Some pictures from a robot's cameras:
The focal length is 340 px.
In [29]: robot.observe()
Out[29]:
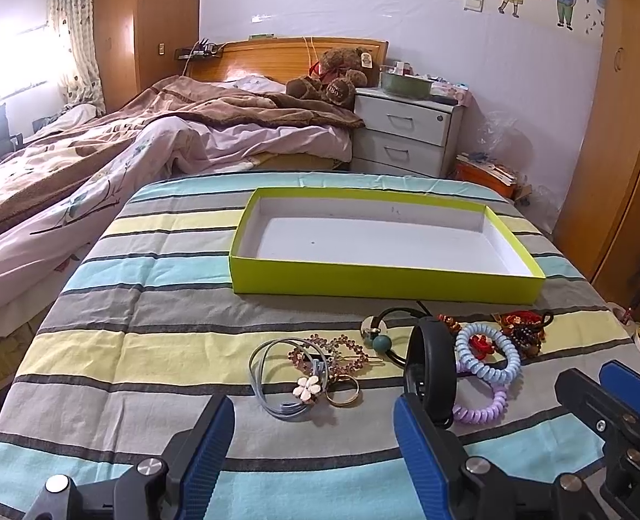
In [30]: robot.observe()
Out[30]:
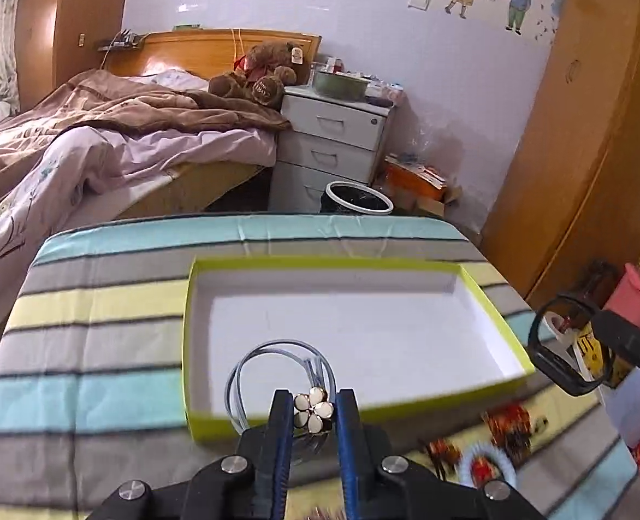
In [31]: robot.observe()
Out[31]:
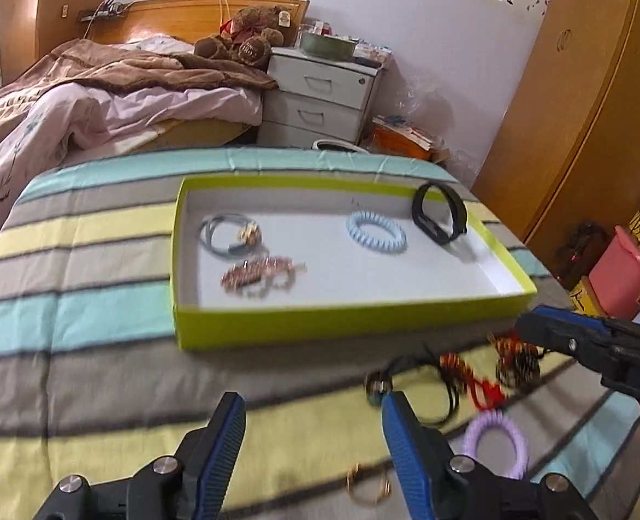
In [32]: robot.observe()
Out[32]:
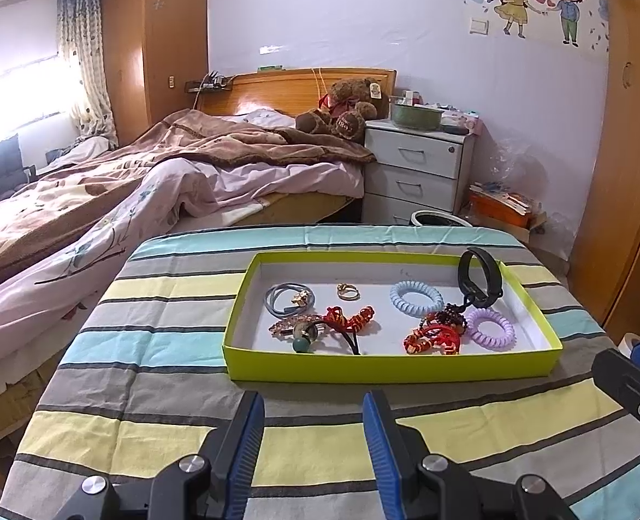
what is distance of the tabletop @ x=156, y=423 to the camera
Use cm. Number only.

19.8

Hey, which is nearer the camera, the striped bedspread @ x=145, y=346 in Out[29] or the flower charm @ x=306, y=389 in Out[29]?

flower charm

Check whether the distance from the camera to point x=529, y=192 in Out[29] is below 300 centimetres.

Yes

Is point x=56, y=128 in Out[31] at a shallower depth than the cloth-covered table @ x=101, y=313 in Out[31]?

No

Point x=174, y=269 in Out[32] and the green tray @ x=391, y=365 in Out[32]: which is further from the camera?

point x=174, y=269 in Out[32]

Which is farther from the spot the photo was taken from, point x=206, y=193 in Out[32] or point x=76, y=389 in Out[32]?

point x=206, y=193 in Out[32]

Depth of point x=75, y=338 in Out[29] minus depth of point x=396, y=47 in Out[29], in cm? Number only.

-129.7

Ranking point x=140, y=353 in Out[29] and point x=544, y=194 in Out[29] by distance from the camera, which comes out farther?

point x=544, y=194 in Out[29]

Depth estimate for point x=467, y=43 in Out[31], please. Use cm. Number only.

124.6

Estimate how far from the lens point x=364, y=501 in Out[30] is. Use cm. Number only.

6.2

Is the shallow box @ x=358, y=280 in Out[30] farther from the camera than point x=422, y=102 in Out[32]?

No

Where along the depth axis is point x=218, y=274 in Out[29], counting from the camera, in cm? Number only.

28.6

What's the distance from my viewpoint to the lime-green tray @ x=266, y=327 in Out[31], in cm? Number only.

17.5

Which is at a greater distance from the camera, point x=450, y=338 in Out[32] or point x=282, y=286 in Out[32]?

point x=282, y=286 in Out[32]

